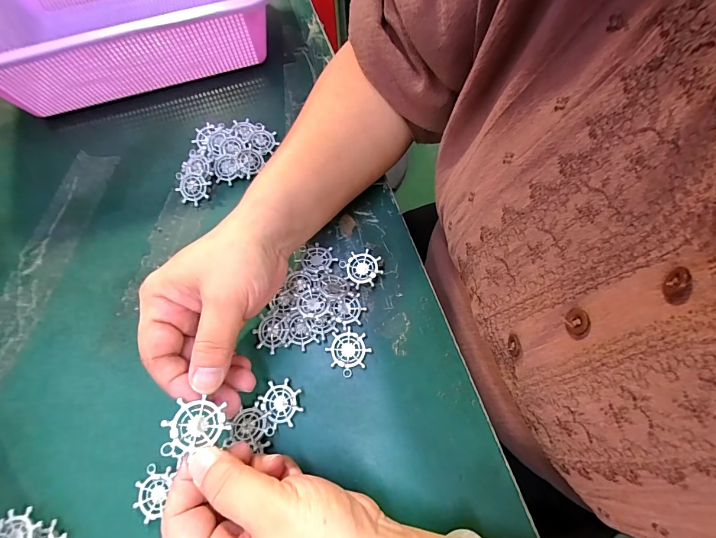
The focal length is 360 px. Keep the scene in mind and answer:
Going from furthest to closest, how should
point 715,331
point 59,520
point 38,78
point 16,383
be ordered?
point 38,78 → point 16,383 → point 59,520 → point 715,331

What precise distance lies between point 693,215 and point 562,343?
0.08 m

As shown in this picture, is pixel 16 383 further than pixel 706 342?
Yes

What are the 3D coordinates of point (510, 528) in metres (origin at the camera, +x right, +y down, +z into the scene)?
(0.095, 0.161, 0.221)

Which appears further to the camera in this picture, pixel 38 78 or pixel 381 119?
pixel 38 78

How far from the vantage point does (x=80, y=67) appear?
313 mm

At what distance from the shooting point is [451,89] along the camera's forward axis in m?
0.25

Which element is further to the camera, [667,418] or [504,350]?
[504,350]

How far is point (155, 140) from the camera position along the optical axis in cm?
35.2

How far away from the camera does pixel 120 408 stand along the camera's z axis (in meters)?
0.26

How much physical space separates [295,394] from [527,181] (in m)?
0.20

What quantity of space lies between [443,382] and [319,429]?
0.310 ft

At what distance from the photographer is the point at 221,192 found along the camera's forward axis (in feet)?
1.07

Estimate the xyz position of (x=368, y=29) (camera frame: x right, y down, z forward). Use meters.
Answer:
(0.007, -0.174, 0.259)

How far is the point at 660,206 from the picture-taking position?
147mm

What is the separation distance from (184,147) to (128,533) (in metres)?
0.31

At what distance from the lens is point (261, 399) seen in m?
0.26

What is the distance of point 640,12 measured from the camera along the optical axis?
0.461 ft

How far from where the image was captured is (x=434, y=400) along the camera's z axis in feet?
0.83

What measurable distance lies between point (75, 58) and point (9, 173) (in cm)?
13.2

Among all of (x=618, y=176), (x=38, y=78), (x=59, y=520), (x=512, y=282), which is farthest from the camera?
(x=38, y=78)

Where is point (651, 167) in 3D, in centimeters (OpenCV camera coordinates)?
(12.1, -4.2, 14.5)

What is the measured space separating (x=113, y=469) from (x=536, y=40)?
1.196 ft
